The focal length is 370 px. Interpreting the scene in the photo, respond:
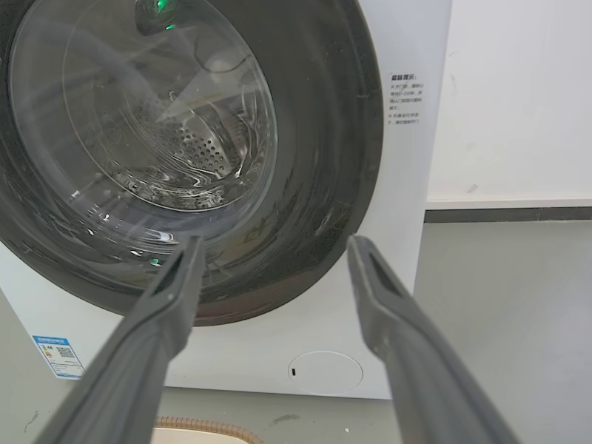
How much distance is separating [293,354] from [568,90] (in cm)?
87.9

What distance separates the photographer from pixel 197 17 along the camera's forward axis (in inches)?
13.46

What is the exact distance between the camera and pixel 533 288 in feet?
2.70

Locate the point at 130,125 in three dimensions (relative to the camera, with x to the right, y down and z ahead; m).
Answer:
(-0.206, -0.120, 0.439)

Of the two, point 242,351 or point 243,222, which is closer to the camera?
point 243,222

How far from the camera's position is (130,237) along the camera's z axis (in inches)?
18.37

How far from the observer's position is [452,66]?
86.8 cm

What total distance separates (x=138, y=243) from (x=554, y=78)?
3.173 ft

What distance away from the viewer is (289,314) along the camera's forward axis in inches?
20.06

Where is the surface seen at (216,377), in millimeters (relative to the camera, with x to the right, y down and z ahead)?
(-135, 261, 601)

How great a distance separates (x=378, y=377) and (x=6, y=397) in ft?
2.31

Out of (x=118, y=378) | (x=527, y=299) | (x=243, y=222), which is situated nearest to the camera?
(x=118, y=378)

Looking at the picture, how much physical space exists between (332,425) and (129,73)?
58.1cm

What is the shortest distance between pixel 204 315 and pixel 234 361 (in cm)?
15.5

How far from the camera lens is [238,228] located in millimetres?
431

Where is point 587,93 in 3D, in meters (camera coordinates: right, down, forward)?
(0.678, -0.299, 0.880)

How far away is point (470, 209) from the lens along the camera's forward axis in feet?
3.48

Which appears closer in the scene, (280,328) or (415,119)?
(415,119)

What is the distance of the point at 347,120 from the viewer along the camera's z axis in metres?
0.33

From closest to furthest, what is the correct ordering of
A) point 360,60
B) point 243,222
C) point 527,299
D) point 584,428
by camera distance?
point 360,60 → point 243,222 → point 584,428 → point 527,299

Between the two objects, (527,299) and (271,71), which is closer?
(271,71)

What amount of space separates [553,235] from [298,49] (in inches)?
38.38

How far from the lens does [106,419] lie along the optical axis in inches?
2.48
